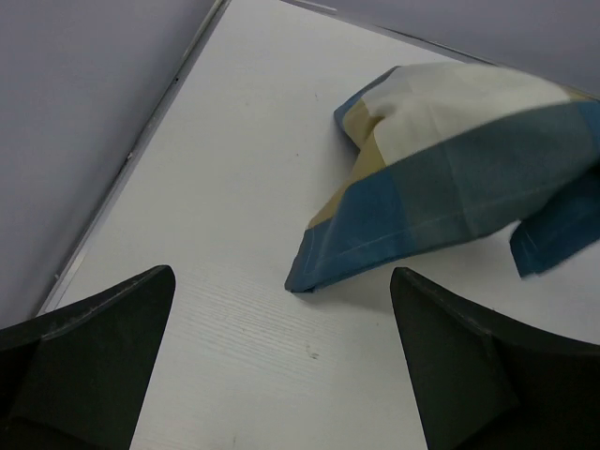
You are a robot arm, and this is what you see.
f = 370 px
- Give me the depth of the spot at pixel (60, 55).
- 14.1 inches
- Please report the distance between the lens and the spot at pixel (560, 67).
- 26.0 inches
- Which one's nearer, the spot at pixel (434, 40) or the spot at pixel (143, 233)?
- the spot at pixel (143, 233)
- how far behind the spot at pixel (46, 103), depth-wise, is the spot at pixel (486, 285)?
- 4.4 inches
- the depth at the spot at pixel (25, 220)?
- 15.0 inches
